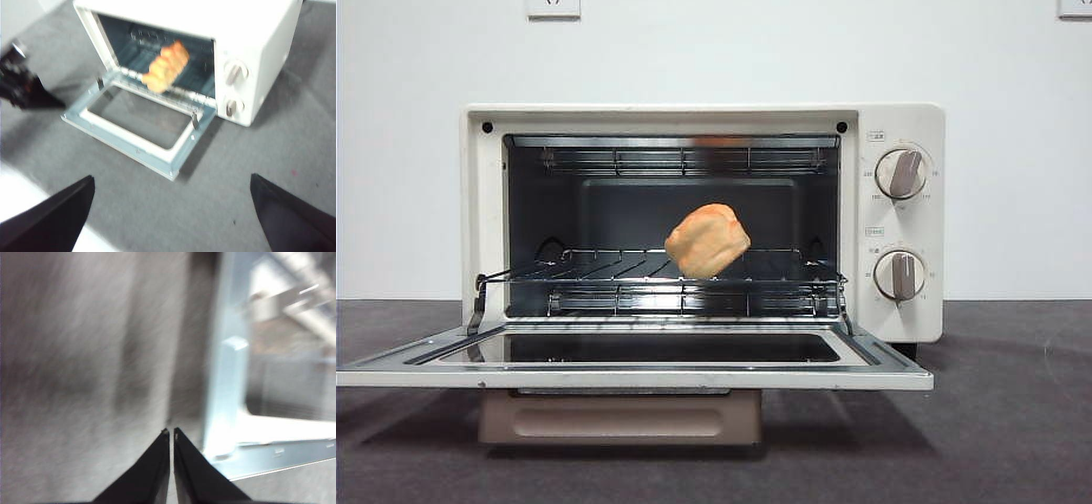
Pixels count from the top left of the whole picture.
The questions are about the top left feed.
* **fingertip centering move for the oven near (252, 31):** Right: 10.5 centimetres / up: 7.4 centimetres.
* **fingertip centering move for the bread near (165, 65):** Left: 1.2 centimetres / up: 1.9 centimetres.
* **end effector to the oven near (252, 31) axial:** 23.4 centimetres.
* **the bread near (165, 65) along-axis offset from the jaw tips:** 33.3 centimetres.
